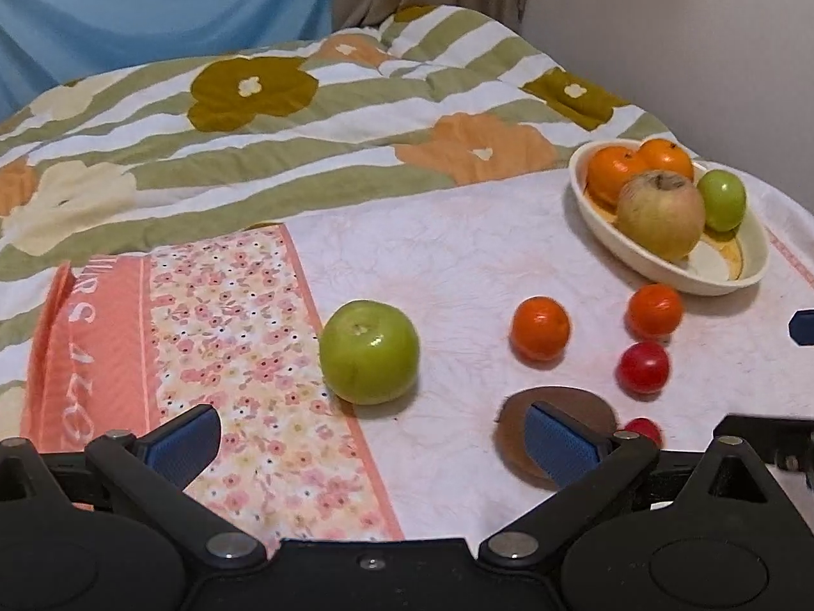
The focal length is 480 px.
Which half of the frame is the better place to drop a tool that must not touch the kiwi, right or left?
Left
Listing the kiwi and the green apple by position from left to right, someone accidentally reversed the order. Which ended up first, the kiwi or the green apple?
The kiwi
